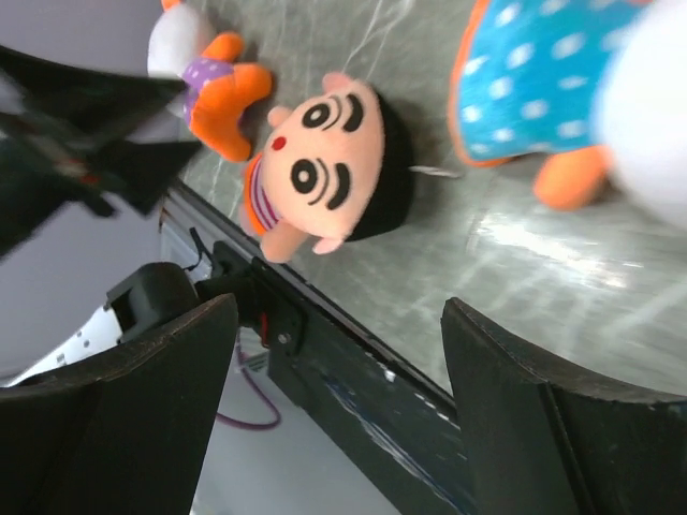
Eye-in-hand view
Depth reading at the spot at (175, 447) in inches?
3.9
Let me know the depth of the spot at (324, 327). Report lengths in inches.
16.6
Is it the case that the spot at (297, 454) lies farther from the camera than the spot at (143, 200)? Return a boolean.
true
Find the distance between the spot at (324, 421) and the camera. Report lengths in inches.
17.3
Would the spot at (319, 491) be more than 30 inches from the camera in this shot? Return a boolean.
false
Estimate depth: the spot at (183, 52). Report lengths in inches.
17.6
